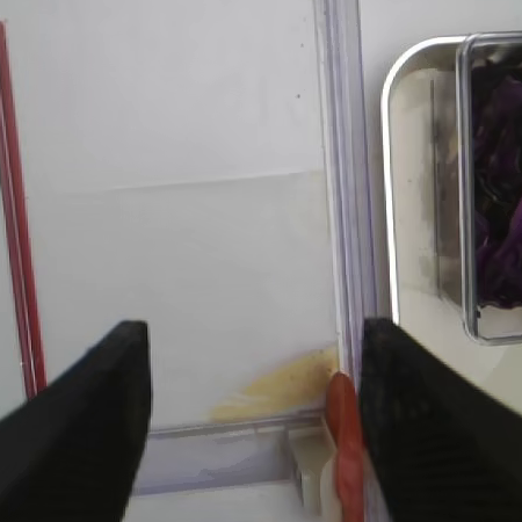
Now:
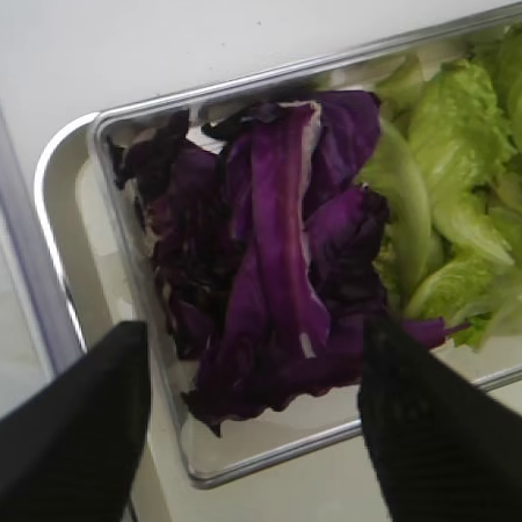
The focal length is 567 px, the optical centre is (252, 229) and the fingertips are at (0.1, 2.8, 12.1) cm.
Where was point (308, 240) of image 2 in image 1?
out of view
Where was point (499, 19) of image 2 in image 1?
out of view
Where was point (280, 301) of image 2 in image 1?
out of view
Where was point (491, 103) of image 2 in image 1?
out of view
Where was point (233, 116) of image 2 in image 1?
out of view
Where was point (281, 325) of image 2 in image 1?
out of view
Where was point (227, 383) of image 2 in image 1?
[495, 277]
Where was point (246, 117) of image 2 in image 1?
out of view
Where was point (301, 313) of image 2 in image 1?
out of view
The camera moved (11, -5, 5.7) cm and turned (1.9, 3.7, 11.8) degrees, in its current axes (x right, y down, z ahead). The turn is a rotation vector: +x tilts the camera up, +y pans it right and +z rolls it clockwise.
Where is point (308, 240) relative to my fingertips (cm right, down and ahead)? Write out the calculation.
In image 1: out of view, so can't triangulate
Estimated depth ≈ 21.9 cm
Right of the camera = (x − centre x) × depth / focal length = (308 − 252) × 21.9 / 567 = 2.2 cm
Down from the camera = (y − centre y) × depth / focal length = (240 − 229) × 21.9 / 567 = 0.4 cm
Offset = (right, down, depth) − fingertips = (2.2, 0.4, 21.9) − (0.1, 2.8, 12.1) = (2.1, -2.4, 9.8) cm
Between the fingers? no
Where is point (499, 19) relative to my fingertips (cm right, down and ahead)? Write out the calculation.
In image 1: out of view, so can't triangulate
Estimated depth ≈ 23.2 cm
Right of the camera = (x − centre x) × depth / focal length = (499 − 252) × 23.2 / 567 = 10.1 cm
Down from the camera = (y − centre y) × depth / focal length = (19 − 229) × 23.2 / 567 = -8.6 cm
Offset = (right, down, depth) − fingertips = (10.1, -8.6, 23.2) − (0.1, 2.8, 12.1) = (10.0, -11.4, 11.1) cm
Between the fingers? no
